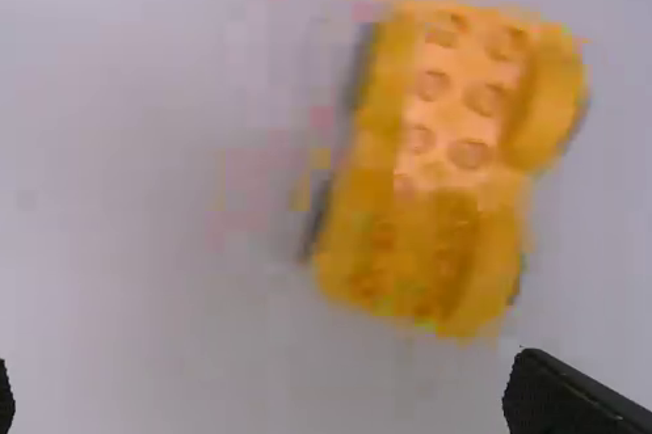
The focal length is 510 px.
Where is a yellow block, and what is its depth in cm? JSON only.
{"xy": [445, 157], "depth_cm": 12.7}
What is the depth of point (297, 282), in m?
0.166
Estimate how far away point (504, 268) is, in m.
0.125
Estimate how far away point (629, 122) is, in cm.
14.4
